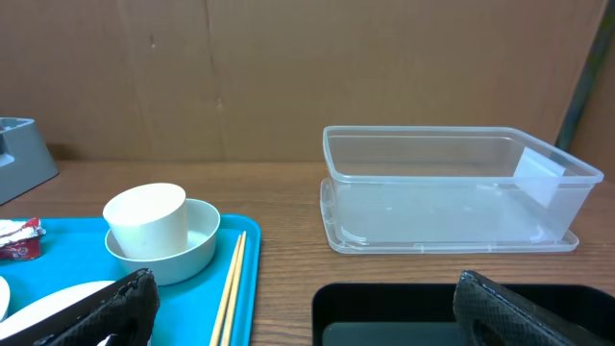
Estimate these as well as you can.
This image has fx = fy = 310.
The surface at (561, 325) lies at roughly 62 mm from the camera.
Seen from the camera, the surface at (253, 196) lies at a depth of 513 mm.
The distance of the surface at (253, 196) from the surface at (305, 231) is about 127 mm.
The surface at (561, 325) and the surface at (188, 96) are 611 mm apart.
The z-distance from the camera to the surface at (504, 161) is 509 mm.
